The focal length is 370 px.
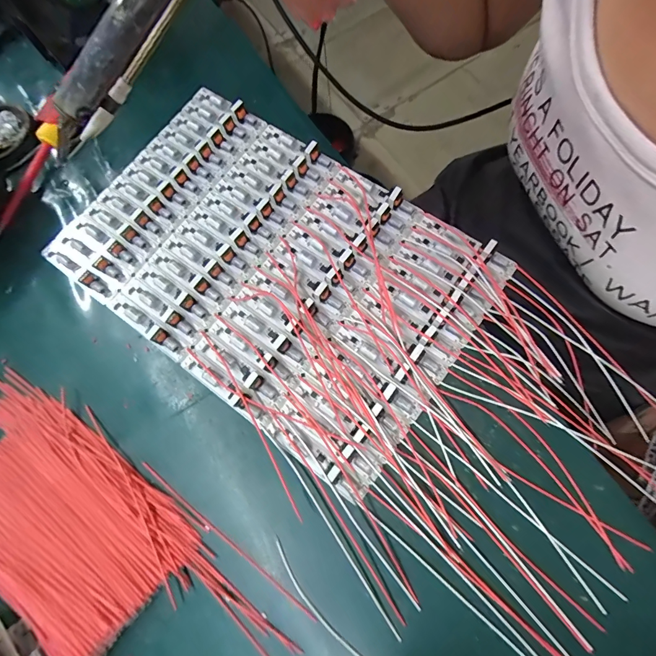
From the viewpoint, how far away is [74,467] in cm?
23.7

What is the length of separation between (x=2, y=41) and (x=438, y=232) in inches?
18.00

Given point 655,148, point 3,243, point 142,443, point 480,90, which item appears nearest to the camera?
point 655,148

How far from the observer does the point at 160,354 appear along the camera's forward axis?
0.264 m

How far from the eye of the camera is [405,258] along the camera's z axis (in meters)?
0.267

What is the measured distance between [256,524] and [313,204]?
0.226 meters

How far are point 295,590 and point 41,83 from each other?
489mm

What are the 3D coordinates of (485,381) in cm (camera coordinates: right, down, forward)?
(10.1, 3.5, 23.8)

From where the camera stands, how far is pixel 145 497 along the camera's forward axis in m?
0.233

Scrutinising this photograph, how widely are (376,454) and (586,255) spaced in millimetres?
195

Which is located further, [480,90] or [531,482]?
[480,90]

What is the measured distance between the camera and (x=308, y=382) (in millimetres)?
247

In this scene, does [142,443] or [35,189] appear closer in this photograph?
[142,443]

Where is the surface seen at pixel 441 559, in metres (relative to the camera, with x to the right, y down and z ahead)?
(0.066, 0.134, 0.213)

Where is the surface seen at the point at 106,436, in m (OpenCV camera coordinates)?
(-0.151, 0.074, 0.252)

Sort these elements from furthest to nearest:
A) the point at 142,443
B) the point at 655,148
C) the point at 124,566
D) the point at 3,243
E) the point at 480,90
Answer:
1. the point at 480,90
2. the point at 3,243
3. the point at 142,443
4. the point at 124,566
5. the point at 655,148

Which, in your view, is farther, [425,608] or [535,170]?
[535,170]

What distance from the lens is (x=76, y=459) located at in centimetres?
23.9

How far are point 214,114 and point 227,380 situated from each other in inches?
8.71

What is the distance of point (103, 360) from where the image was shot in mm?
268

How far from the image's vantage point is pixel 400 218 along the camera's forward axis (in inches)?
10.91

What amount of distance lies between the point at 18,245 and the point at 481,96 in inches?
51.55

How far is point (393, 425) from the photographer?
0.230 meters
